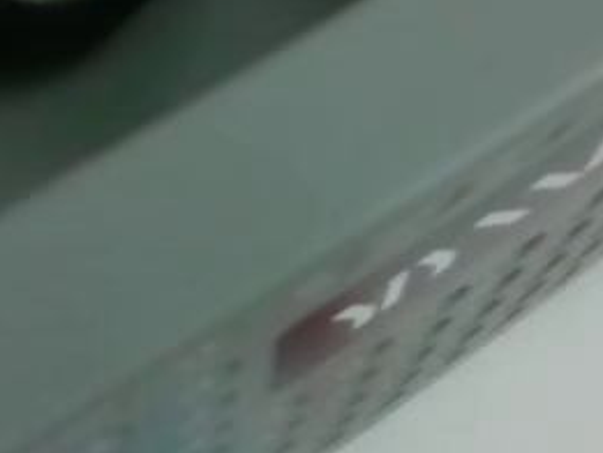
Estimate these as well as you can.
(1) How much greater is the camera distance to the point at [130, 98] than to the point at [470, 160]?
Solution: 165 millimeters
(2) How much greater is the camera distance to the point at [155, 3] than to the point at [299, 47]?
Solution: 171 millimeters
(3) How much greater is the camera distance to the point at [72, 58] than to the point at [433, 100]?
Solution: 164 millimeters
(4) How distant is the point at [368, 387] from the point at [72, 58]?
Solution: 95 millimeters
